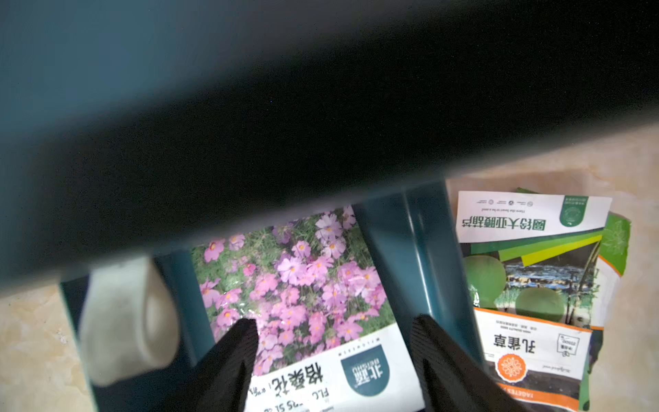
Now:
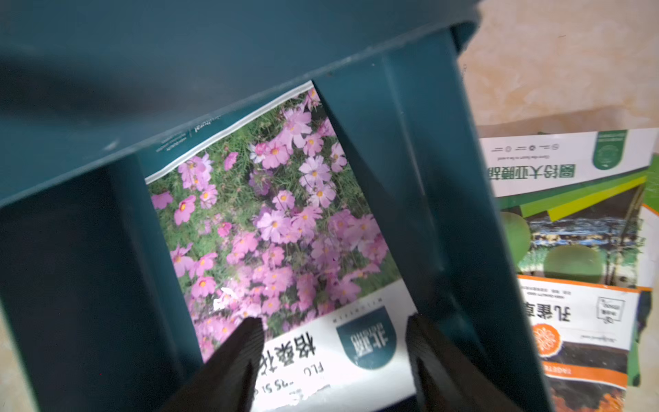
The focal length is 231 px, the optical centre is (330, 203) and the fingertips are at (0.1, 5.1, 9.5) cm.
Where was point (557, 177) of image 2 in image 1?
[531, 229]
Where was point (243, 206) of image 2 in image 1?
[266, 251]
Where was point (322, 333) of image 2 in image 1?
[329, 363]
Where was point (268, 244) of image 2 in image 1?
[286, 285]
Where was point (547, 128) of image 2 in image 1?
[526, 184]
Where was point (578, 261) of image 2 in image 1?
[544, 301]
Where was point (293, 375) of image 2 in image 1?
[303, 398]
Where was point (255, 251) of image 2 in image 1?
[275, 290]
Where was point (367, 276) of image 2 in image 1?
[368, 319]
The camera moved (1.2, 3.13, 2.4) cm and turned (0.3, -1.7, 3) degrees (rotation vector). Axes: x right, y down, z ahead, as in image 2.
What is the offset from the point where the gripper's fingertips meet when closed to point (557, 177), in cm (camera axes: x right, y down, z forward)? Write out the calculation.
Same point in image 1: (531, 229)
Lens distortion: small, but non-square pixels can throw off triangulation
Estimated depth ~ 17.6 cm
Right of the camera = (x - centre x) * depth / focal length = (557 - 330) * 17.6 / 231 = 17.3 cm
Down from the camera = (y - centre y) * depth / focal length = (177 - 203) * 17.6 / 231 = -2.0 cm
From the fingertips = (right, down, depth) - fingertips = (17.3, -2.0, 17.6) - (0.1, 5.1, 9.5) = (17.2, -7.1, 8.1) cm
If I closed now, would that point be between the fingertips? no
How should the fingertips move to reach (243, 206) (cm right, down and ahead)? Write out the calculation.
Same point in image 1: (266, 251)
Lens distortion: small, but non-square pixels can throw off triangulation
Estimated depth ~ 12.7 cm
Right of the camera = (x - centre x) * depth / focal length = (243 - 330) * 12.7 / 231 = -4.8 cm
Down from the camera = (y - centre y) * depth / focal length = (206 - 203) * 12.7 / 231 = 0.2 cm
From the fingertips = (right, down, depth) - fingertips = (-4.8, 0.2, 12.7) - (0.1, 5.1, 9.5) = (-4.9, -4.9, 3.2) cm
If I closed now, would that point be between the fingertips? no
